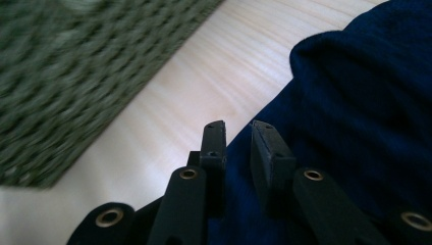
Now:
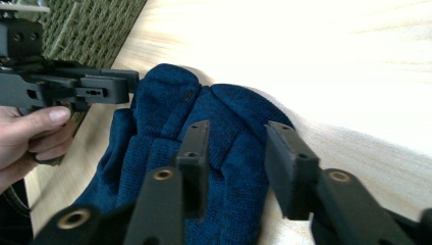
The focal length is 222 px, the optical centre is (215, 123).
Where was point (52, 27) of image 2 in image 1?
out of view
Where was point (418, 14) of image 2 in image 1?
out of view
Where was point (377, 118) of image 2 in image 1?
out of view
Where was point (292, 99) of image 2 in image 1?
out of view
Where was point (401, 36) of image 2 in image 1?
out of view
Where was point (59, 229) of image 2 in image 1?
on the gripper
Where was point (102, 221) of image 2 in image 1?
on the gripper
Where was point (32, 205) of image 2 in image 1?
out of view
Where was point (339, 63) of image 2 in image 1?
out of view
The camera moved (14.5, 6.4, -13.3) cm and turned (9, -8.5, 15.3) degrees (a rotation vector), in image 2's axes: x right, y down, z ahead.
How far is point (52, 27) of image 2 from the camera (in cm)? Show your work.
In image 1: out of view, so can't triangulate
Depth: about 47.2 cm
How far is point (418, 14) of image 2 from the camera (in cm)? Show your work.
In image 1: out of view, so can't triangulate
Depth: about 11.3 cm
